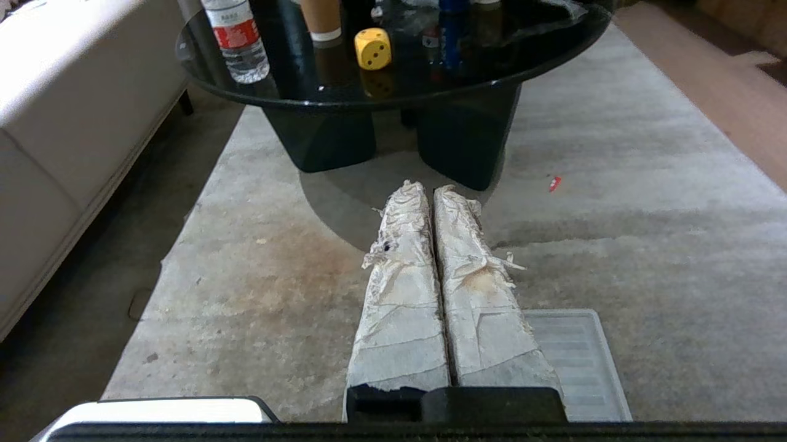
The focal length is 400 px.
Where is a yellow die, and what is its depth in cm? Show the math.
Position in the image: (372, 42)
Opposite edges: (369, 28), (376, 69)
Apparent size = √((376 - 369)² + (69 - 28)²) = 42 px
True size ≈ 6.2 cm
Depth = focal length · true size / apparent size = 400 · 6.2 / 42 = 59.0 cm
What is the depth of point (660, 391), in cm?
66.3
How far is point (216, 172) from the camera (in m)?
1.226
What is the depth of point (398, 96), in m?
0.580
